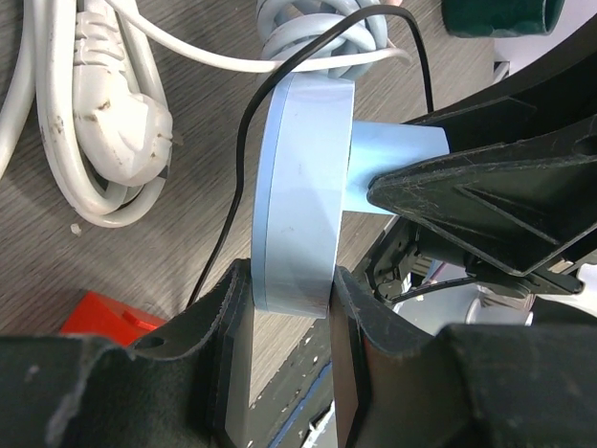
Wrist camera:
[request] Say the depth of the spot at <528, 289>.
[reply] 32.8 centimeters
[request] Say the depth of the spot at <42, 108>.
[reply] 12.0 centimeters
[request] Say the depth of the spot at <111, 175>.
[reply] 13.3 centimeters
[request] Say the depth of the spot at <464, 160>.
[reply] 14.8 centimeters
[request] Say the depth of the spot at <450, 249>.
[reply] 38.0 centimeters
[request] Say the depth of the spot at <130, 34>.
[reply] 13.6 centimeters
